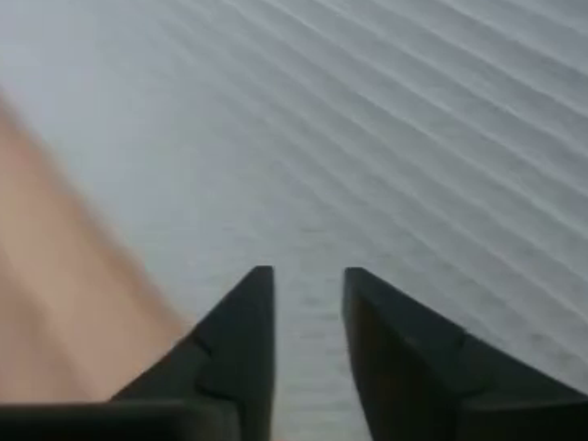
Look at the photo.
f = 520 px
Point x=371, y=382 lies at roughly 90 mm from the camera.
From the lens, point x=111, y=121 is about 193 mm away.
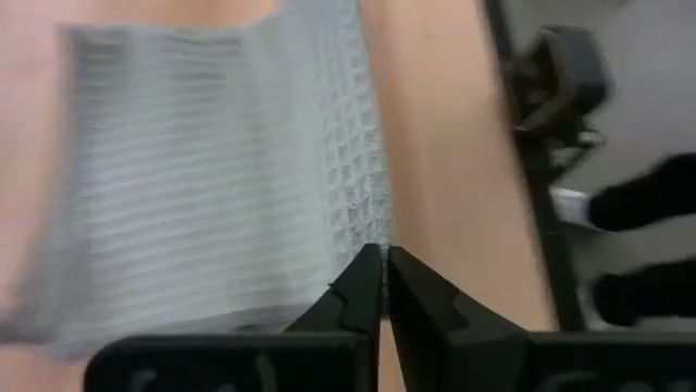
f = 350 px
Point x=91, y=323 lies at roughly 159 mm from the camera.
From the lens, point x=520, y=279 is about 191 mm away.
